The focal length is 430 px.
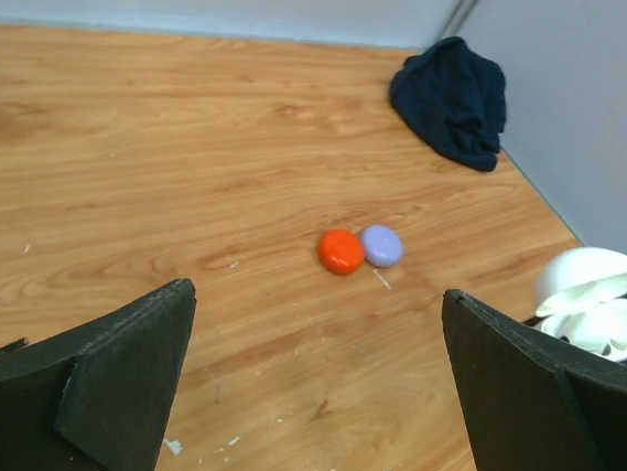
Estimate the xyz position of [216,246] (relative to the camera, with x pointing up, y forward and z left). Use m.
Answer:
(-0.010, 0.402, 0.090)

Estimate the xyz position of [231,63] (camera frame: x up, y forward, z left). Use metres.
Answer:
(0.231, 0.581, 0.110)

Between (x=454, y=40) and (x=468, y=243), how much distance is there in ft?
1.043

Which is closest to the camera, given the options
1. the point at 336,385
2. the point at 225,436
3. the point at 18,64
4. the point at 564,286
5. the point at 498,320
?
the point at 498,320

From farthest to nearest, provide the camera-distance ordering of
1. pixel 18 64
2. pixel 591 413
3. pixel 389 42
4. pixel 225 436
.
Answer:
pixel 389 42 → pixel 18 64 → pixel 225 436 → pixel 591 413

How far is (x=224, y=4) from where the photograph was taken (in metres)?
0.603

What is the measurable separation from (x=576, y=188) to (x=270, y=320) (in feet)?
1.999

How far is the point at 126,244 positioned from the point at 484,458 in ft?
1.101

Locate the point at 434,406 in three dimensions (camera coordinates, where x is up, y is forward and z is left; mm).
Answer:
(-155, 386, -110)

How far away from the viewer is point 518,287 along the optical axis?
52.8cm

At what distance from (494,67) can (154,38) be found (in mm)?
489

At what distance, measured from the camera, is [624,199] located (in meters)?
0.660

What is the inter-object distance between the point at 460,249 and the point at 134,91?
1.389 feet

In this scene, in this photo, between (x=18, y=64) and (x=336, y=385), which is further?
(x=18, y=64)

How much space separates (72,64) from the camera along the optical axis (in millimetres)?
471

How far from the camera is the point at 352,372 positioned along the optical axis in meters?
0.376

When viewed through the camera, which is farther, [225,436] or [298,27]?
[298,27]

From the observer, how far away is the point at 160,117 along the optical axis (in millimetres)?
473

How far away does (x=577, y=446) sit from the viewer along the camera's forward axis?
0.069 meters

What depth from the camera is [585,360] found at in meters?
0.085

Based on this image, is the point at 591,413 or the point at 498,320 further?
the point at 498,320

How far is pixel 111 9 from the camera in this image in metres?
0.541

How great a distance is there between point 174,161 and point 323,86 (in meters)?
0.281
